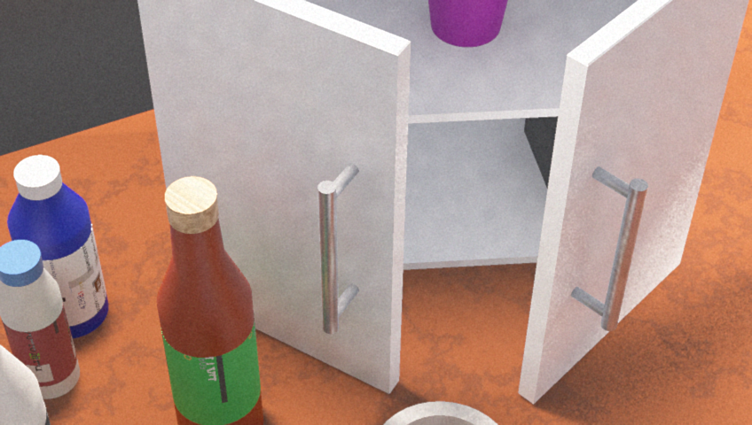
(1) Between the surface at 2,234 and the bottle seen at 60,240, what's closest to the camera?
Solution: The bottle seen at 60,240 is closer to the camera.
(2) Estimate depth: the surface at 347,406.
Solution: Roughly 0.954m.
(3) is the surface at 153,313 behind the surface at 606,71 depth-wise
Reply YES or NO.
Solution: YES
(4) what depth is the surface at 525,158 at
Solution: The camera is 1.119m from the surface at 525,158.
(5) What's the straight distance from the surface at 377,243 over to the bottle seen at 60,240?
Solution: Best guess: 0.229m.
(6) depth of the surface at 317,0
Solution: Roughly 1.013m.
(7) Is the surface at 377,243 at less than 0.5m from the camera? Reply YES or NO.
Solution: NO
